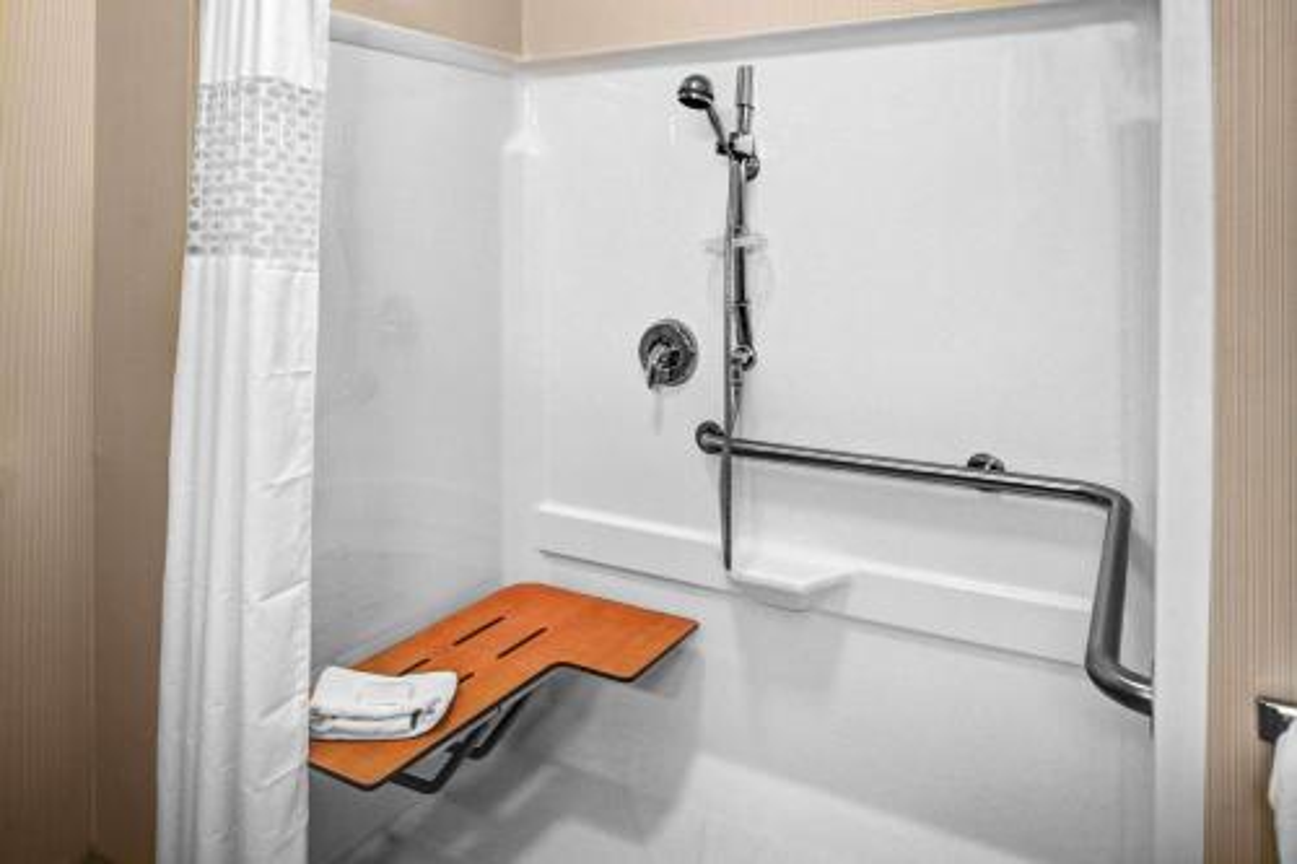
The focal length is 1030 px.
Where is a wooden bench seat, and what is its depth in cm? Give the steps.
Location: (504, 665)
Opposite edges: (312, 748), (693, 621)
Span in the image = sqrt((693 - 312)^2 + (748 - 621)^2) = 402 px
Actual span ≈ 83.4 cm
Depth = focal length * actual span / span in the image = 1030 * 83.4 / 402 = 213.7 cm
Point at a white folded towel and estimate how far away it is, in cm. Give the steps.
Location: (380, 704)
Opposite edges: (312, 709), (452, 699)
Span in the image = sqrt((452 - 312)^2 + (709 - 699)^2) = 140 px
Actual span ≈ 24.8 cm
Depth = focal length * actual span / span in the image = 1030 * 24.8 / 140 = 182.5 cm
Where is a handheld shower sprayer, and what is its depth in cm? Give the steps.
Location: (732, 263)
Opposite edges: (727, 569), (743, 66)
Span in the image = sqrt((743 - 727)^2 + (569 - 66)^2) = 503 px
Actual span ≈ 101.1 cm
Depth = focal length * actual span / span in the image = 1030 * 101.1 / 503 = 207.0 cm
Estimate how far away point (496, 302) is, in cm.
241.8
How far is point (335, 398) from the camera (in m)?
2.019
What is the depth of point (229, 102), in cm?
162.8
